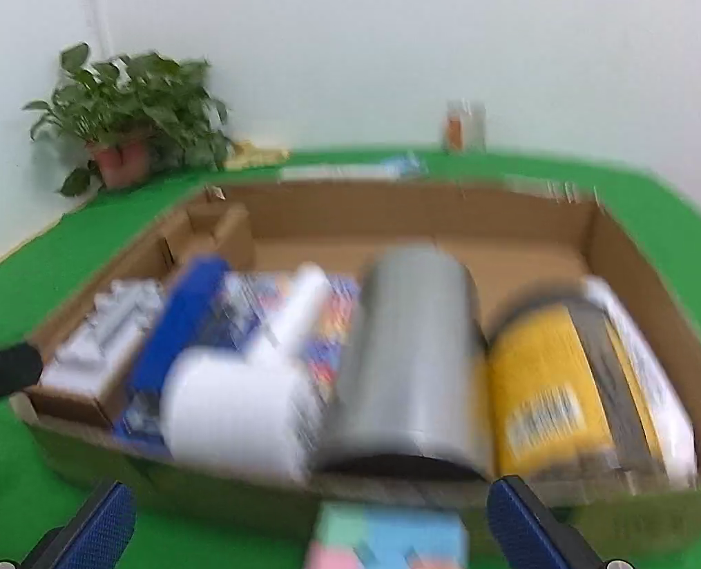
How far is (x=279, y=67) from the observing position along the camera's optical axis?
91.7 centimetres

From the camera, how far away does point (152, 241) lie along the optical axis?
14.71 inches

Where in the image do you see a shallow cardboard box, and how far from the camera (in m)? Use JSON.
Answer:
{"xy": [641, 267], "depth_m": 0.309}

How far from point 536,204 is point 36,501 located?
0.55m

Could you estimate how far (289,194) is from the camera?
486 mm

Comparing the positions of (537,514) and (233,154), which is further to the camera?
(233,154)

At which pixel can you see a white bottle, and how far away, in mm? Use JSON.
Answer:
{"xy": [239, 401], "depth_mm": 172}

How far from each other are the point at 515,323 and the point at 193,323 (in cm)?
19.4

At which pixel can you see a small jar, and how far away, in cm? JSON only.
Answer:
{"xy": [463, 125], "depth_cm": 91.9}

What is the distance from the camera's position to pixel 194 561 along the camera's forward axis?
19.1 cm

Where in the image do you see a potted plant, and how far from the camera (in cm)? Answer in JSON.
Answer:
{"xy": [132, 112], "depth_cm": 82.2}

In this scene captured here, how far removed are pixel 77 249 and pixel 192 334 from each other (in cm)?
58.8

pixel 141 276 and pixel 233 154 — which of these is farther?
pixel 233 154

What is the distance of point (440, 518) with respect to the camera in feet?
0.51

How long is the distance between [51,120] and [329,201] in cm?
83.1

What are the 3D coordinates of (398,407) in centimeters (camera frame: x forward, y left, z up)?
(17.6, -2.1, -5.2)

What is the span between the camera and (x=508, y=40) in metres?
0.80

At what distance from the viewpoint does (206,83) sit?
3.142 feet

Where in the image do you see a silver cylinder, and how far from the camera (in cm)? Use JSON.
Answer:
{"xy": [411, 354], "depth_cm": 20.4}

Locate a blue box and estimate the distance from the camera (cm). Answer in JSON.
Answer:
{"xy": [184, 318], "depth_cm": 25.1}

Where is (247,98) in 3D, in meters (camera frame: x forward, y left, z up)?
(0.969, 0.239, 0.470)

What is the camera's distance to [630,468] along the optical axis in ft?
0.47

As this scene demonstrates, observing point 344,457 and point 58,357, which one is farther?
point 58,357
